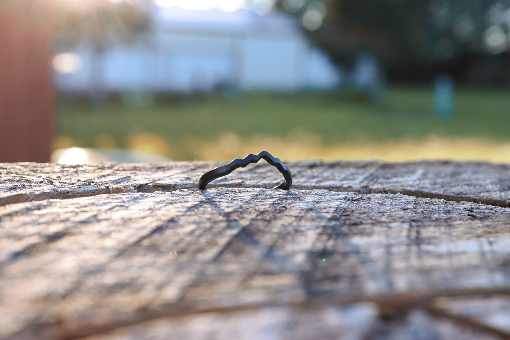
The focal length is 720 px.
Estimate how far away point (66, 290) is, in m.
0.15
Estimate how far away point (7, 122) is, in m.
0.20
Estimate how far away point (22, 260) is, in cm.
14.9
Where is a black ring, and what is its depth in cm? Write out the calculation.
Position in the image: (244, 163)
Edges: (200, 177), (288, 167)
Size in the image = sqrt((288 - 200)^2 + (177 - 167)^2) = 89 px
Real size: about 1.9 cm
Distance from the camera = focal length * real size / size in the image = 720 * 1.9 / 89 = 15.4 cm
